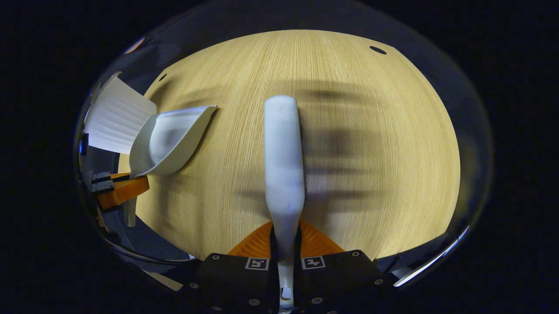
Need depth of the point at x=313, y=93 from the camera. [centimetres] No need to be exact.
17

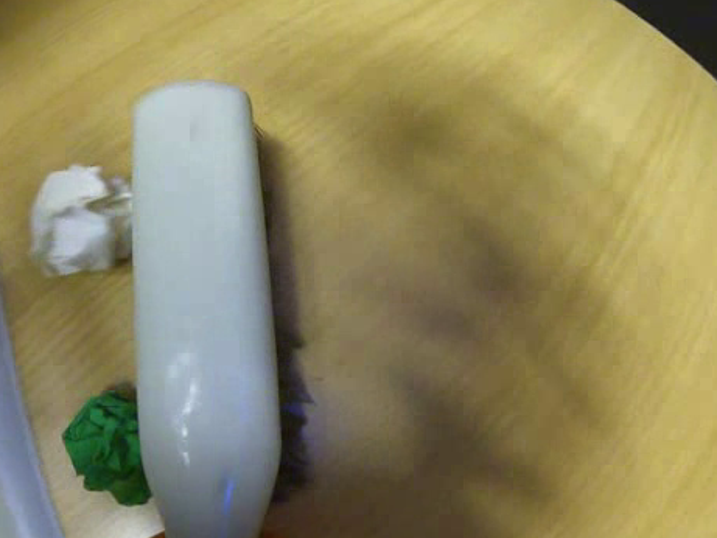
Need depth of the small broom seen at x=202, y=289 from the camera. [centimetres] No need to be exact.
10

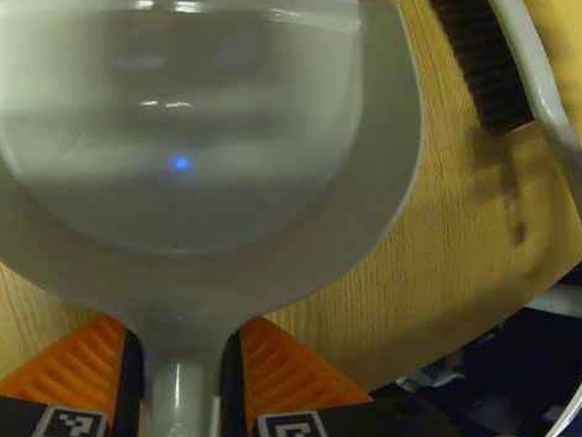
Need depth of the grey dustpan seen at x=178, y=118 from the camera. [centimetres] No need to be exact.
15

